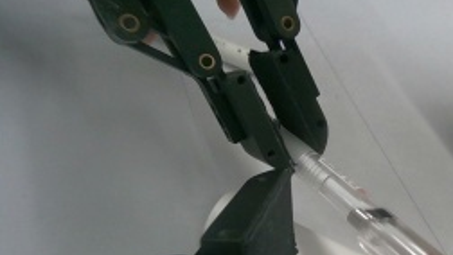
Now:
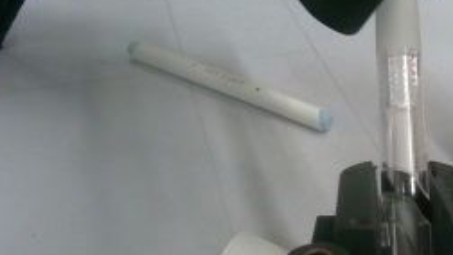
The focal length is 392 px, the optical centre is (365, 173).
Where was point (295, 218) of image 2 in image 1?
hidden
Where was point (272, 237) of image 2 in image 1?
hidden
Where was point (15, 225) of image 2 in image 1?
[5, 187]
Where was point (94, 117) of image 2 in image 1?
[74, 78]
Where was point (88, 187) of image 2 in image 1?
[75, 150]
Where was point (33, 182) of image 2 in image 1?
[18, 144]
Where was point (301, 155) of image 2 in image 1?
hidden
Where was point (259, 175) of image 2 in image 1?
hidden
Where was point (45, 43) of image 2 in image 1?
out of view
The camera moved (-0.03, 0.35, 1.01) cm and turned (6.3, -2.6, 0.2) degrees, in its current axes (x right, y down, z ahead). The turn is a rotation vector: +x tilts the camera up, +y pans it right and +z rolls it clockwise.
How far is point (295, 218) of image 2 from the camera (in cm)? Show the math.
Same point in image 1: hidden, so can't triangulate
Estimated depth ≈ 19.4 cm
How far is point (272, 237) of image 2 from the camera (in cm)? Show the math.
Same point in image 1: hidden, so can't triangulate
Estimated depth ≈ 18.5 cm
